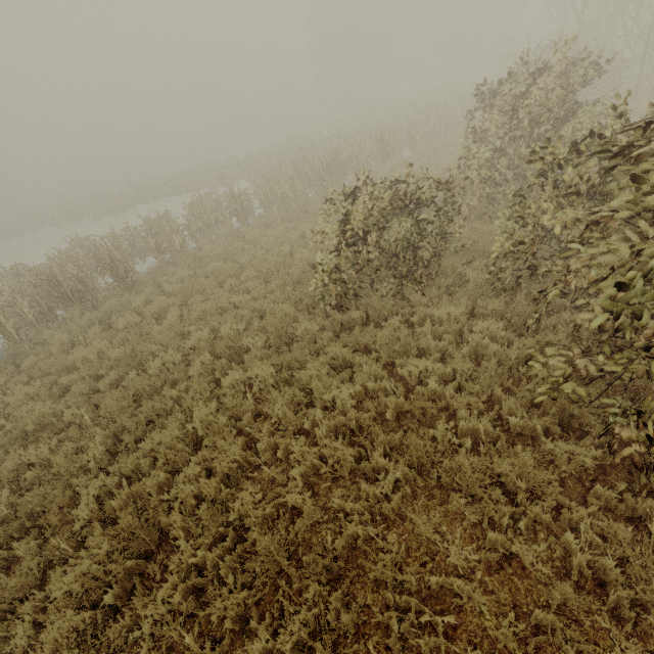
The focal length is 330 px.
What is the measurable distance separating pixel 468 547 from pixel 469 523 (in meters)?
0.27

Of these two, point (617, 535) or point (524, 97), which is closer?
point (617, 535)

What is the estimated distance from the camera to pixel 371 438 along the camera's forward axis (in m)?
4.62

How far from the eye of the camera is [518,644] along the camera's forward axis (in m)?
2.85

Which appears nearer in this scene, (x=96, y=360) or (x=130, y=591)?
(x=130, y=591)

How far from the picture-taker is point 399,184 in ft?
22.3

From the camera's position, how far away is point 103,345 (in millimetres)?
8383

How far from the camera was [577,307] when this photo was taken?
539 centimetres

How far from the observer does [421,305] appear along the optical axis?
6801 millimetres

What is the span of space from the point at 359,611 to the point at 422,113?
22722 mm

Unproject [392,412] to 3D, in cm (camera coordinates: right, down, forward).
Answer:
(99, 128, 492)

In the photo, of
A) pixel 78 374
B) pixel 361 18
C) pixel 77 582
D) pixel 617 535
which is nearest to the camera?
pixel 617 535

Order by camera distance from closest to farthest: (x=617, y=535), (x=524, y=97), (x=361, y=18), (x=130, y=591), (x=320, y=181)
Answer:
(x=617, y=535) < (x=130, y=591) < (x=524, y=97) < (x=320, y=181) < (x=361, y=18)

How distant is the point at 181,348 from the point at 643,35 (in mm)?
21999

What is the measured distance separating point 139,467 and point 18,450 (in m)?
2.56

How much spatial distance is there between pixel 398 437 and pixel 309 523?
1.58 meters

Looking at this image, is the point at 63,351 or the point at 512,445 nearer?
the point at 512,445

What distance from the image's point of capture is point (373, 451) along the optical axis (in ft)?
14.8

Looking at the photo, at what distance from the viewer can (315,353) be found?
6.76 metres

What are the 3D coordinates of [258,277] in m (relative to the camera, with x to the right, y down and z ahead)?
(-2.05, -1.48, 9.73)
